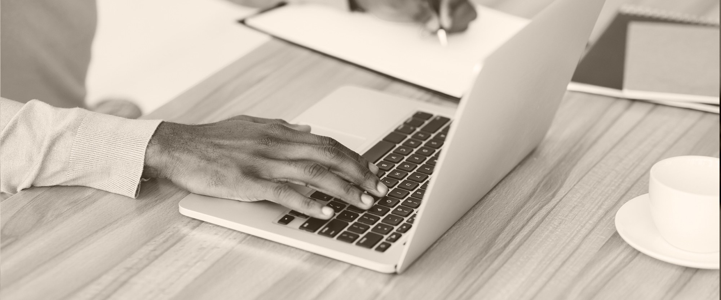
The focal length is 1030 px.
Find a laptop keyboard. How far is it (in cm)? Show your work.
Location: (401, 182)
Edge pixels: (336, 238), (449, 119)
Size in the image = √((449 − 336)² + (238 − 119)²) = 164 px
Actual size ≈ 16.0 cm
Distance from the camera = focal length × actual size / size in the image = 1030 × 16.0 / 164 = 100.5 cm
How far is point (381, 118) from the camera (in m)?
1.14
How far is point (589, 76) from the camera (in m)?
1.23
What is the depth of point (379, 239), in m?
0.92
